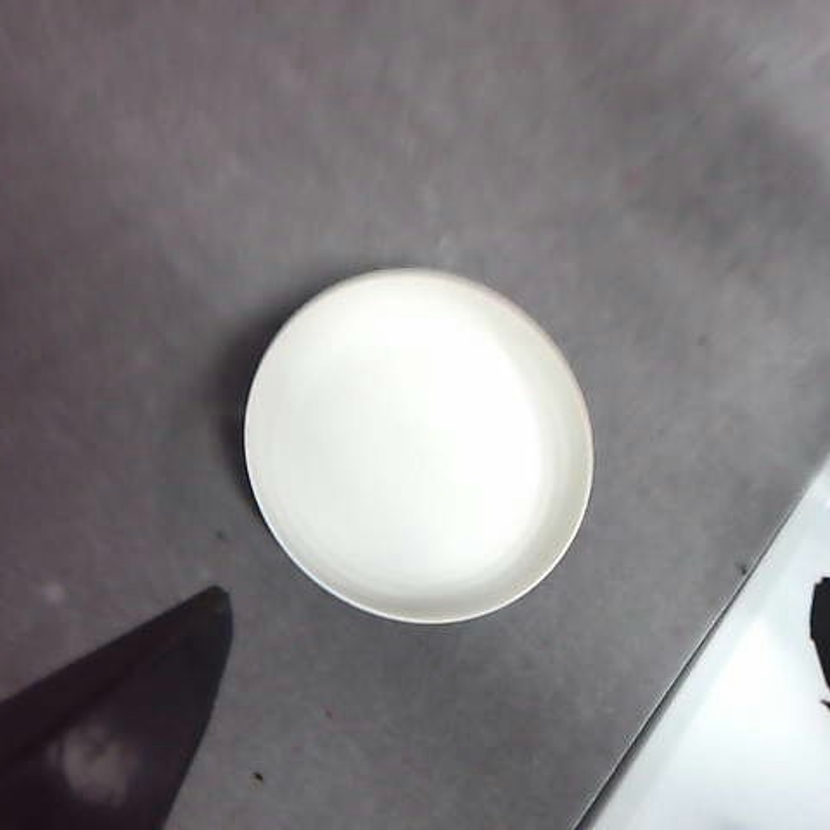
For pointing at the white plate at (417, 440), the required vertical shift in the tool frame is down.
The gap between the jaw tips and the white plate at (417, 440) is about 0.352 m.
